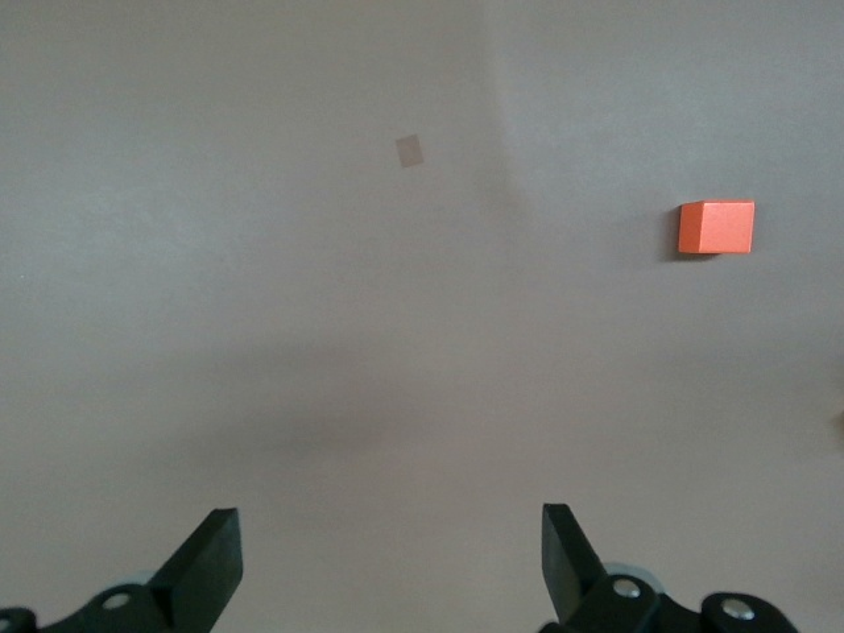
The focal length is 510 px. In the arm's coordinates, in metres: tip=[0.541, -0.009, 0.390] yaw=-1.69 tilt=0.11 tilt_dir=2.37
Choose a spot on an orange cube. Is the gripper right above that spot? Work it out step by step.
Orange cube: at (714, 224)
Spot straight below the gripper: (440, 316)
Offset right in the picture: about 0.262 m
Offset up in the picture: about 0.092 m
Picture right, in the arm's axes = (cos(yaw), sin(yaw)) = (cos(-1.69), sin(-1.69)) = (-0.119, -0.993)
Picture up, in the arm's axes = (-sin(yaw), cos(yaw)) = (0.993, -0.119)
Move = offset right * picture right + offset up * picture up = 0.262 * (-0.119, -0.993) + 0.092 * (0.993, -0.119) = (0.060, -0.271) m
Goal = tip + move = (0.541, -0.009) + (0.060, -0.271) = (0.601, -0.280) m
Distance to move = sqrt(0.060^2 + (-0.271)^2) = 0.278 m
Lined up (within 0.02 m)? 0.278 >= 0.02, so no
